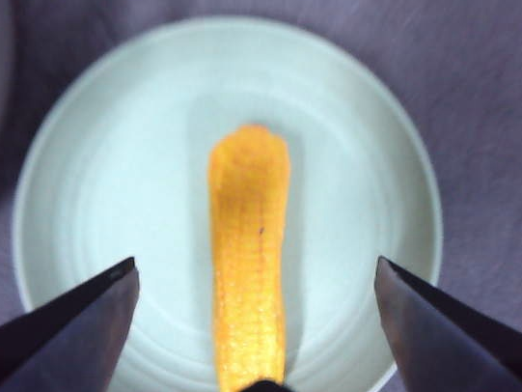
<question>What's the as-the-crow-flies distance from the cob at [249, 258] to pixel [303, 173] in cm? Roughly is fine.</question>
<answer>~6 centimeters</answer>
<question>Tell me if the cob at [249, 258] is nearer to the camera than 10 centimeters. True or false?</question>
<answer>False</answer>
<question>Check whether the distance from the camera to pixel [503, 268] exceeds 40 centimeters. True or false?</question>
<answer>False</answer>
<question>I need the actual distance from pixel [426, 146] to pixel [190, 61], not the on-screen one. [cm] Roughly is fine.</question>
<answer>~13 centimeters</answer>
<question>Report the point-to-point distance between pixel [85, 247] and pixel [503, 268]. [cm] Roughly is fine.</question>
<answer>~22 centimeters</answer>
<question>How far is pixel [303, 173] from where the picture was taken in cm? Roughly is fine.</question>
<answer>~23 centimeters</answer>
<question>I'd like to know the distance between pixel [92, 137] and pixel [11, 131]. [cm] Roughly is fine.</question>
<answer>~5 centimeters</answer>
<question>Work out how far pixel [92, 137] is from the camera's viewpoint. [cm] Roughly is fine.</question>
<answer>~22 centimeters</answer>
